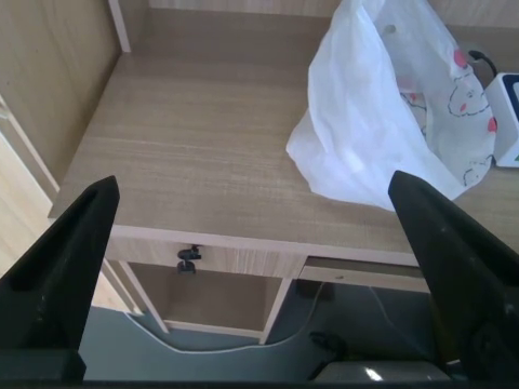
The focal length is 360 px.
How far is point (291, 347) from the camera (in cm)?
99.5
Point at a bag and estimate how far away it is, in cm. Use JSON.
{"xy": [382, 108], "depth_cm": 36.1}
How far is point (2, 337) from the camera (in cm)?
7.1
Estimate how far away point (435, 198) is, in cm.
11.1
